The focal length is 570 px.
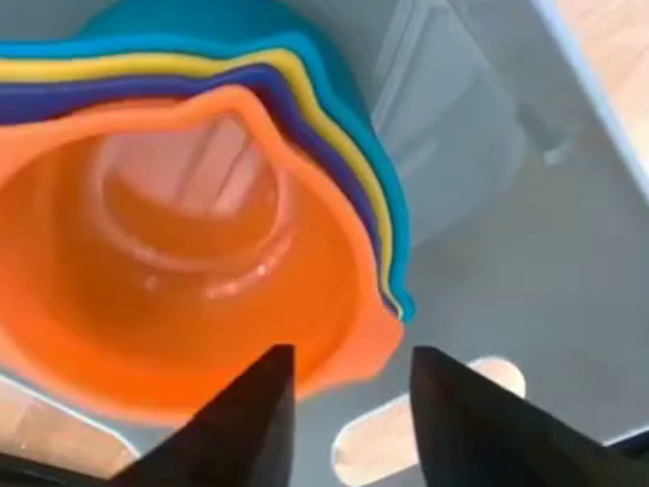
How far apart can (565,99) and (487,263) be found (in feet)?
0.157

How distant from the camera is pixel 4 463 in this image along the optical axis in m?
0.251

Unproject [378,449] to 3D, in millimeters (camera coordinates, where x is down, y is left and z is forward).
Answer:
(98, -25, 269)

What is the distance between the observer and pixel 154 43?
8.3cm

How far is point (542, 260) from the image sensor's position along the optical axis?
0.149 metres

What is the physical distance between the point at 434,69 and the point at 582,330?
0.073 m

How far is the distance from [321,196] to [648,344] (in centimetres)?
7.4

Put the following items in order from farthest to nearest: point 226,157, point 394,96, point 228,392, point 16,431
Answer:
point 16,431, point 394,96, point 226,157, point 228,392

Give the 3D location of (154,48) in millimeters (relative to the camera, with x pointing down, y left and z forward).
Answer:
(-28, 25, 83)

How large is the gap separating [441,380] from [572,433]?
0.020 meters

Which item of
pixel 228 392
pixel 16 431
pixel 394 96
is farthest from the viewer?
pixel 16 431

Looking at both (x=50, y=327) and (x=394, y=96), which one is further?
(x=394, y=96)

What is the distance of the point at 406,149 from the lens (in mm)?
164

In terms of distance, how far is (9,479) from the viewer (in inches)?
9.92

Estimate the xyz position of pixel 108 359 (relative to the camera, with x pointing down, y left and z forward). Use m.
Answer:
(0.025, 0.047, 0.121)

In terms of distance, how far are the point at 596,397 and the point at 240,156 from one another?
0.094 m

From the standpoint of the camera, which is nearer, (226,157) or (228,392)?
(228,392)

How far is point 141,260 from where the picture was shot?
132mm

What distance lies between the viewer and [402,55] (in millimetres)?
146

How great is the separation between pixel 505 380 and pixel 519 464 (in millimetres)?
88

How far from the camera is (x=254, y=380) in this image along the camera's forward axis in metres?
0.083

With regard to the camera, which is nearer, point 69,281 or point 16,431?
point 69,281

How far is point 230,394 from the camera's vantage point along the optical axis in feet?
0.256
